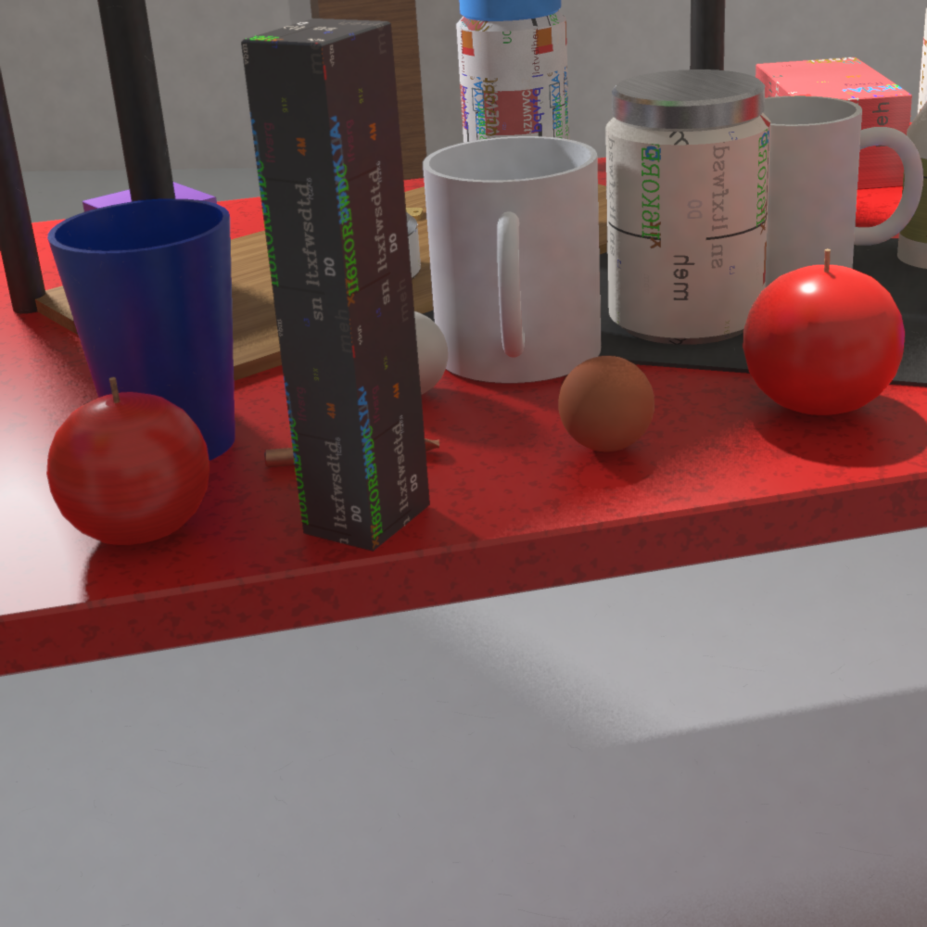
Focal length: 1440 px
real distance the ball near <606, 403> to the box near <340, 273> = 149 mm.
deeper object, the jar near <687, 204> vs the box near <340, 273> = The jar.
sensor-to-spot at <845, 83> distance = 997 mm.
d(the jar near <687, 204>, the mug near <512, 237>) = 105 mm.
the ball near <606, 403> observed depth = 621 mm.
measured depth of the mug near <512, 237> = 658 mm.
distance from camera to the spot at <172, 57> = 3737 mm.
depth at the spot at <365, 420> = 555 mm.
